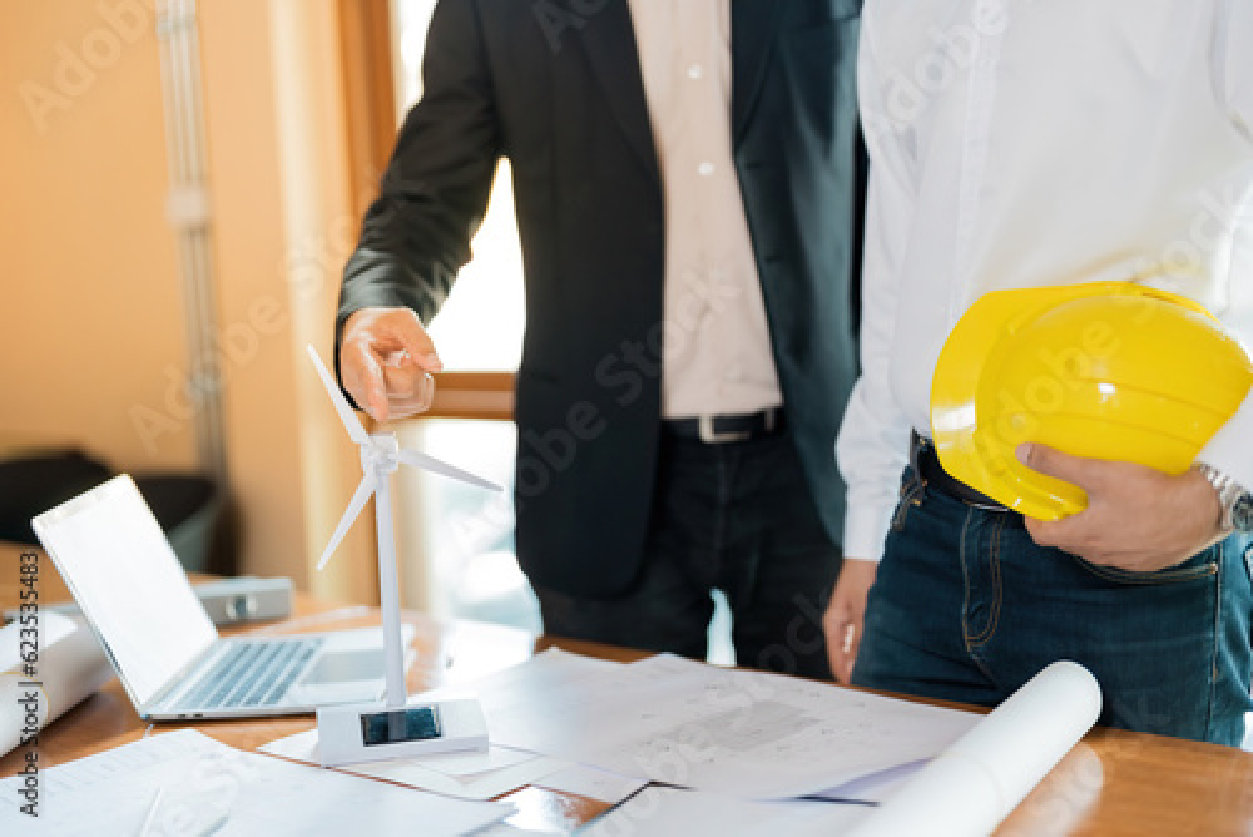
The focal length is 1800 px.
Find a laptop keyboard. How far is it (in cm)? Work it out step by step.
Pixel: (251, 675)
Edge pixels: (181, 702), (322, 640)
Size in pixels = √((322 − 181)² + (702 − 640)²) = 154 px
True size ≈ 13.7 cm
Depth = focal length × true size ÷ size in pixels = 1800 × 13.7 ÷ 154 = 160.1 cm
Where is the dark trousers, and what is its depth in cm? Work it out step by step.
Pixel: (725, 552)
Edge pixels: (555, 635), (813, 507)
Size in pixels = √((813 − 555)² + (635 − 507)²) = 288 px
True size ≈ 31.1 cm
Depth = focal length × true size ÷ size in pixels = 1800 × 31.1 ÷ 288 = 194.4 cm
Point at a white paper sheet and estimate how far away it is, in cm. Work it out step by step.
Pixel: (725, 730)
Edge pixels: (484, 710), (961, 735)
Size in pixels = √((961 − 484)² + (735 − 710)²) = 478 px
True size ≈ 37.8 cm
Depth = focal length × true size ÷ size in pixels = 1800 × 37.8 ÷ 478 = 142.3 cm
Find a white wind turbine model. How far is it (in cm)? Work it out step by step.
Pixel: (394, 712)
Edge pixels: (309, 347), (399, 753)
Size in pixels = √((399 − 309)² + (753 − 347)²) = 416 px
True size ≈ 32.8 cm
Depth = focal length × true size ÷ size in pixels = 1800 × 32.8 ÷ 416 = 141.9 cm
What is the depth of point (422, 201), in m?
1.953
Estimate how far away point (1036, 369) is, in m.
1.301
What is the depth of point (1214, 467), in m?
1.257
